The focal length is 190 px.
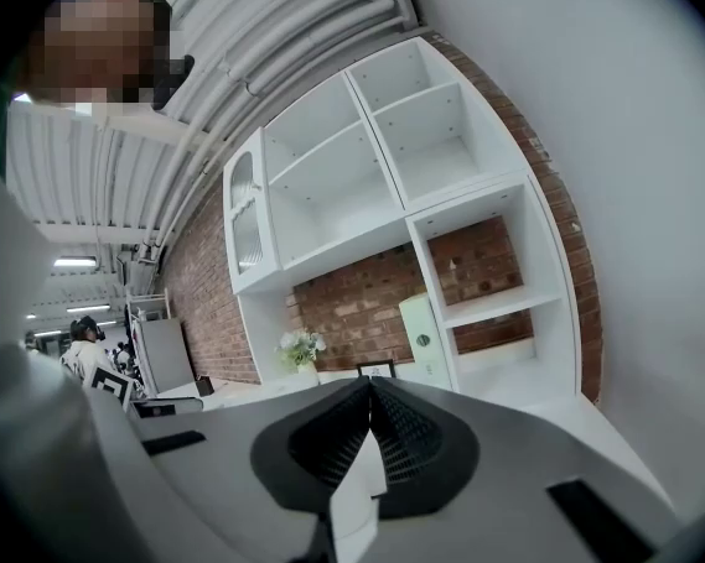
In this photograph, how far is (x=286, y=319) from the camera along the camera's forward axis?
2.933 feet

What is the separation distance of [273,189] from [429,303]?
2.134 feet

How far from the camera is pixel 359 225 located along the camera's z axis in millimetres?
719

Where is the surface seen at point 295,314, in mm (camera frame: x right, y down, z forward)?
(-312, 180, 996)

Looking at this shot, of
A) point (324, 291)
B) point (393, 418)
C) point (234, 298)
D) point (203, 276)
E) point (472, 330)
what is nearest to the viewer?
point (393, 418)

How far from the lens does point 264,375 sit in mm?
690

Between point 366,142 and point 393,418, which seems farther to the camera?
point 366,142

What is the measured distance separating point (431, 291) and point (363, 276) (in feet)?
1.451

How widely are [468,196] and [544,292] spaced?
10.85 inches

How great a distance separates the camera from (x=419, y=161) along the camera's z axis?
601mm

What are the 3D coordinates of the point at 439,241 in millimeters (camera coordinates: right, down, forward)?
(317, -149, 636)

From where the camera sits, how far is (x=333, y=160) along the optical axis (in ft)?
1.896

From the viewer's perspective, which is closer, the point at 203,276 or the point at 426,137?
the point at 426,137

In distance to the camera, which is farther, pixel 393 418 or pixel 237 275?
pixel 237 275

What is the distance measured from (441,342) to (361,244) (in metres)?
0.334

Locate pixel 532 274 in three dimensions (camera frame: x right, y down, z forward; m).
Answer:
(0.462, -0.023, 0.359)

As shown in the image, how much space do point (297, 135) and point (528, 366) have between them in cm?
126.3

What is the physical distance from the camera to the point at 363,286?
80.0cm

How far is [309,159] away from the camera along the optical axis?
54.6 cm

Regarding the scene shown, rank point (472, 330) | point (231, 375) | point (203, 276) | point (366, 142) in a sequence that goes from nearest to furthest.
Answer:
point (366, 142) → point (472, 330) → point (231, 375) → point (203, 276)

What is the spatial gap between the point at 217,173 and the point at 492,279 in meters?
2.305

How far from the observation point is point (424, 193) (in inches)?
23.65

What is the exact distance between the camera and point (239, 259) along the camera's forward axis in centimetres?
68.7
